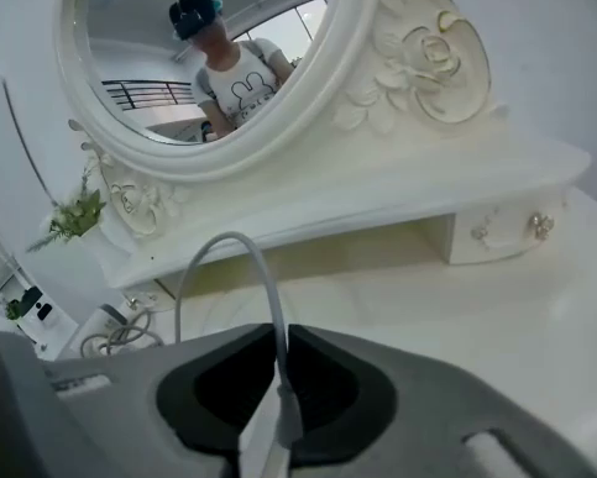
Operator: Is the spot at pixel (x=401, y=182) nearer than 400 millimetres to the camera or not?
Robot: Yes
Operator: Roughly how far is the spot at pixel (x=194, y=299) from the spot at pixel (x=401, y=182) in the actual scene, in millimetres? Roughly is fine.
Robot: 332
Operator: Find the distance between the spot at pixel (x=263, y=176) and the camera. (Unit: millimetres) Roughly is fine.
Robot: 240
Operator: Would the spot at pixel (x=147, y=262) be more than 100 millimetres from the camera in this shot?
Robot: Yes
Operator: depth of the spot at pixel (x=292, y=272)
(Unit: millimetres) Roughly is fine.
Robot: 254
